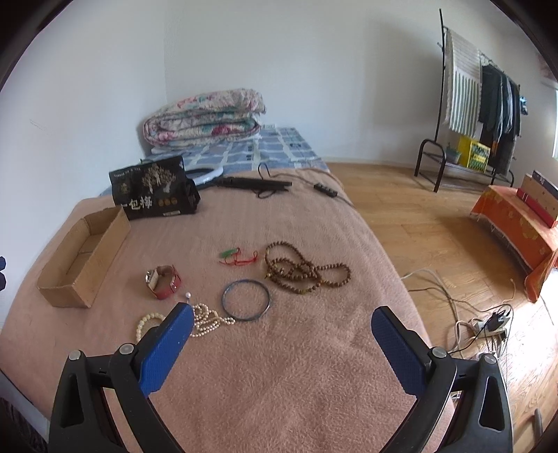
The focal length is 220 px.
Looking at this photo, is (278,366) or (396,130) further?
(396,130)

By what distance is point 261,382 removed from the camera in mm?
204

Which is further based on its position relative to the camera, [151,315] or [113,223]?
[113,223]

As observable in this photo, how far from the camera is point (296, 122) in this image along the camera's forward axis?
1523mm

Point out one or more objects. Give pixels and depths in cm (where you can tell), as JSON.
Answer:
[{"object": "folded quilt", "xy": [206, 117], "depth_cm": 103.5}, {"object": "clothes rack", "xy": [481, 105]}, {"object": "dark bangle", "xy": [246, 300]}, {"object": "brown bead necklace", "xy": [300, 270]}, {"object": "orange-covered stand", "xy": [516, 223]}, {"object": "red-green cord", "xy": [233, 255]}]

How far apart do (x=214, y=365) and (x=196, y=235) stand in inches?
10.59

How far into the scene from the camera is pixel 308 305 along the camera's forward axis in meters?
0.288

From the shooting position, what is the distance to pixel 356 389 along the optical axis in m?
0.190

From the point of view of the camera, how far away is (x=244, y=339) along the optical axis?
0.814 ft

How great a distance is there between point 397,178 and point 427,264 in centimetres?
100.6

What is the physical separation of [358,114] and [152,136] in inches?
61.28

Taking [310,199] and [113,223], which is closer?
[113,223]

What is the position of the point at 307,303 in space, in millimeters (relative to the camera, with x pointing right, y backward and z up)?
(37, -290, -85)

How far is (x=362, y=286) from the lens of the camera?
1.014ft

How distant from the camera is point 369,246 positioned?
38.8 centimetres

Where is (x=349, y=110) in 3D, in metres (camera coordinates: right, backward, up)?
(0.570, -1.462, 1.081)

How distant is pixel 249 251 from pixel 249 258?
0.021 meters

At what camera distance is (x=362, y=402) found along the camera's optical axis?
0.176 meters
